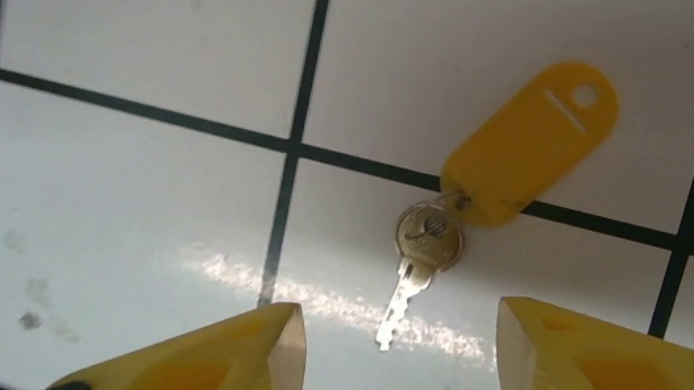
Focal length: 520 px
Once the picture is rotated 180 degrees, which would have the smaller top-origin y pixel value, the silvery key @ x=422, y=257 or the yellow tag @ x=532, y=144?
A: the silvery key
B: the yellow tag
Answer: A
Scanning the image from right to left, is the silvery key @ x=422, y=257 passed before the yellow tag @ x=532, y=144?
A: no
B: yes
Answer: A
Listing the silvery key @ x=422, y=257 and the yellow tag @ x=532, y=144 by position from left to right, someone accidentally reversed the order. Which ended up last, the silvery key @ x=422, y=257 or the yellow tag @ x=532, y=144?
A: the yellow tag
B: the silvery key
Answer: B
